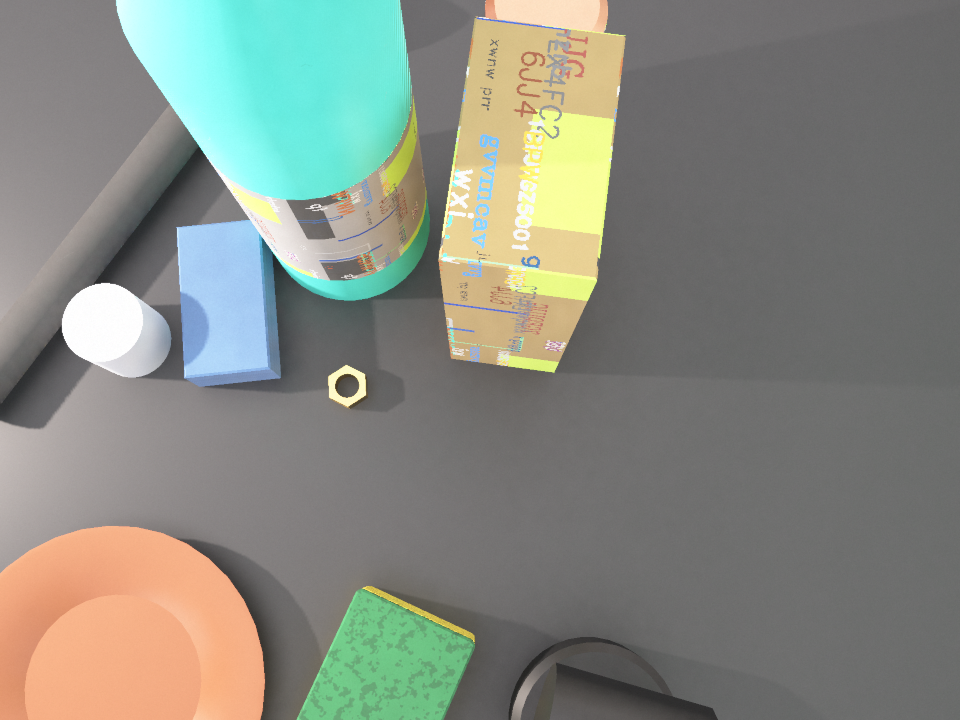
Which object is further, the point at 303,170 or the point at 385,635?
the point at 385,635

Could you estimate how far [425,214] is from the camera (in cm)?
49.3

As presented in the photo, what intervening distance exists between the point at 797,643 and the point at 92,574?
360 millimetres

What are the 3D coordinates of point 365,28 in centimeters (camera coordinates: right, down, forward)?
(-3.5, -10.1, 29.0)

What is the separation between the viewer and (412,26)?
21.67 inches

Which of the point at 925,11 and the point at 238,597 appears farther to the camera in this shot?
the point at 925,11

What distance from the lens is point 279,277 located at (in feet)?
1.712

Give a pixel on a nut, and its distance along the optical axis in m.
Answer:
[341, 376], 0.504 m

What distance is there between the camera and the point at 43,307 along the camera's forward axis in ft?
1.618

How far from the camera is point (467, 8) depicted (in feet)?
1.814

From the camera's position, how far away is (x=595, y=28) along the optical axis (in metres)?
0.405

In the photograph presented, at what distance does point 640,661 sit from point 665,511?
8.1 cm

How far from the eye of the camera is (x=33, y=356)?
499mm

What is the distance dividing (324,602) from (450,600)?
65 mm

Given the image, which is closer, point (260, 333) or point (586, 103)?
point (586, 103)

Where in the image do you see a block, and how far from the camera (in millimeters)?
(227, 304), 489 millimeters

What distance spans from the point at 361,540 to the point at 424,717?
9.6 centimetres

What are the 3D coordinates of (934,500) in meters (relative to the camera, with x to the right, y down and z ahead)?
(0.239, 0.074, 0.501)

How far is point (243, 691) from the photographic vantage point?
1.535ft
